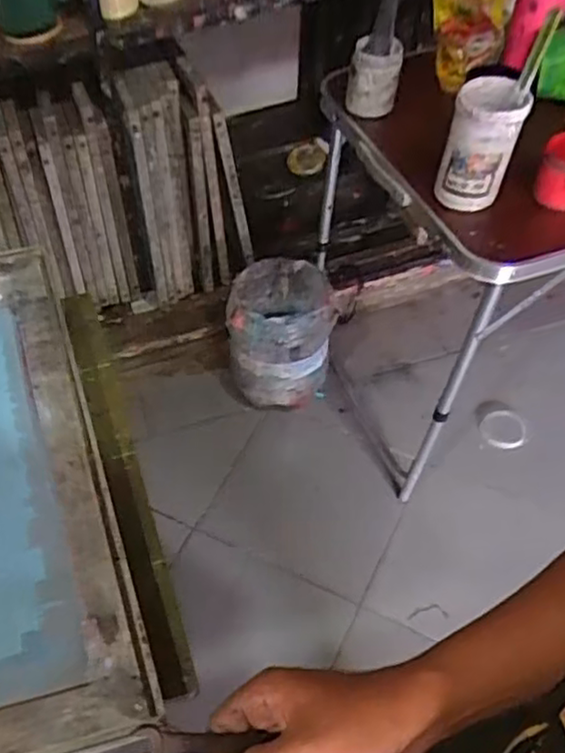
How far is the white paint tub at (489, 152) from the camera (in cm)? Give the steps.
Endpoints: (504, 75), (450, 210)
Real span ≈ 21.2 cm
Span in the image = √((504 - 450)² + (210 - 75)²) = 145 px
Focal length ≈ 670 px
Depth = focal length · real span / span in the image = 670 · 21.2 / 145 = 98.0 cm
